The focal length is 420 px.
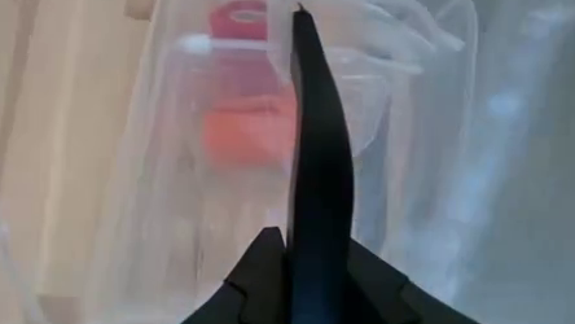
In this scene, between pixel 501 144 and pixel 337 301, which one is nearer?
pixel 337 301

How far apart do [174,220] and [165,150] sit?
6.2 cm

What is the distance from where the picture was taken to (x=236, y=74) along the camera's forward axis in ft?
1.28

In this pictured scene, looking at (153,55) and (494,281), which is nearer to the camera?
(153,55)

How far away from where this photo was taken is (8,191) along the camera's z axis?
0.33 m

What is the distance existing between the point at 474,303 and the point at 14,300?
41.6 centimetres

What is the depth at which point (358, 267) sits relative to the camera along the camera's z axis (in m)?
0.08

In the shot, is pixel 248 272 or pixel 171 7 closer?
pixel 248 272

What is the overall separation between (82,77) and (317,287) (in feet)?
1.16

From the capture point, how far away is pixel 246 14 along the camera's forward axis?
1.312ft

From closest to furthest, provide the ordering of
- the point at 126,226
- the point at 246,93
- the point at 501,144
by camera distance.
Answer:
the point at 126,226, the point at 246,93, the point at 501,144

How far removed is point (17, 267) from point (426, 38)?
0.43m

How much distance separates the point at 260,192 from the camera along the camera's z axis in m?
0.37

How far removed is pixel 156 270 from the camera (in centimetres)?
34.4

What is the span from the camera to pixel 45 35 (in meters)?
0.36

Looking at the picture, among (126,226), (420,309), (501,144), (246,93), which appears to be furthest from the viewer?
(501,144)

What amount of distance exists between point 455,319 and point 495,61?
0.46 meters

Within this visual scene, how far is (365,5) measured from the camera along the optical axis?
16.81 inches

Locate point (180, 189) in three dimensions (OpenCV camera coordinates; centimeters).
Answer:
(-9.3, 2.4, 36.1)

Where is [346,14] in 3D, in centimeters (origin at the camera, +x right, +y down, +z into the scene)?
(5.6, -14.2, 42.0)

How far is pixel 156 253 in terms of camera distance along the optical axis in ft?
1.14

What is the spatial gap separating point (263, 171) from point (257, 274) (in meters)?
0.30

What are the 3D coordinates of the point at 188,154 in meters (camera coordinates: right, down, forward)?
(-0.088, -0.006, 0.367)
